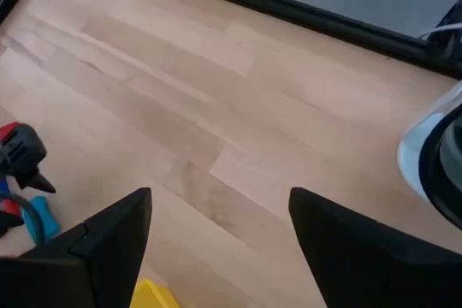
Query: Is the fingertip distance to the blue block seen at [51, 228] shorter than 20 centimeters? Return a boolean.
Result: false
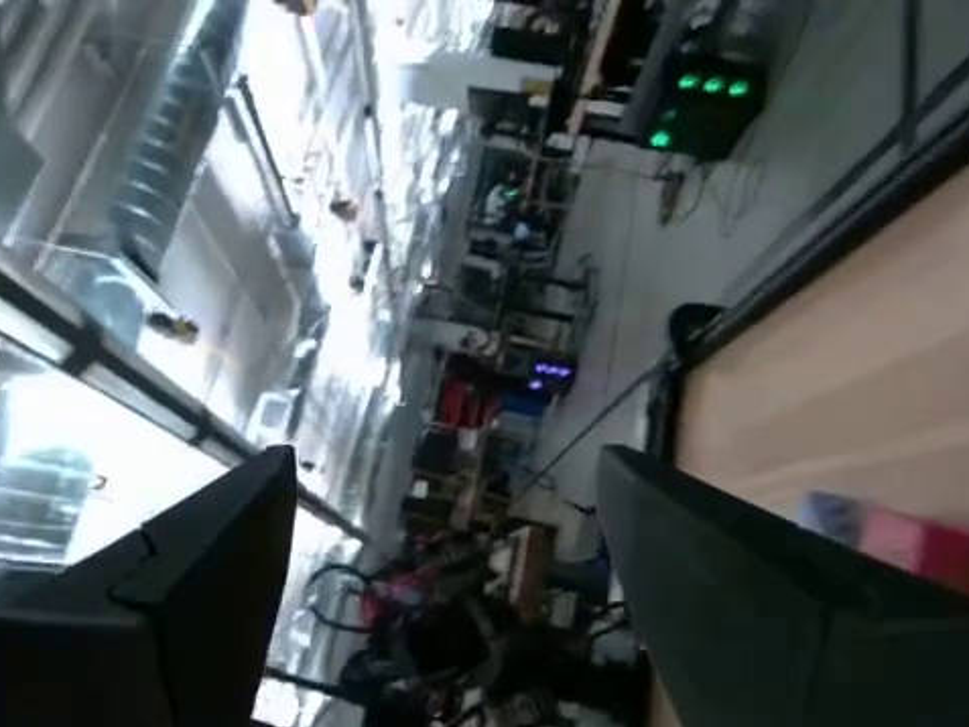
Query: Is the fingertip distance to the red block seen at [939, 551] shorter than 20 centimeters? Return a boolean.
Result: false
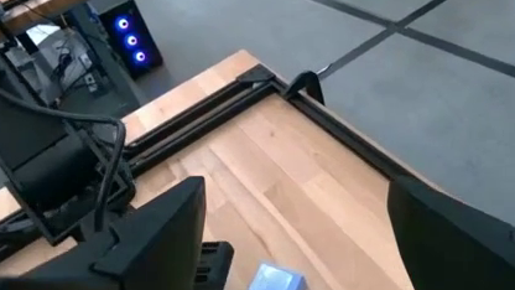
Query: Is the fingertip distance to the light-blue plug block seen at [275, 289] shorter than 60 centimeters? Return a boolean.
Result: true
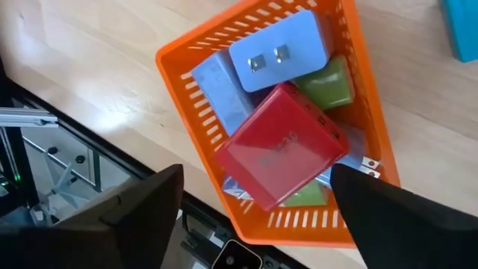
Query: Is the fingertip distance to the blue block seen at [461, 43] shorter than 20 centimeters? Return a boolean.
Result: true
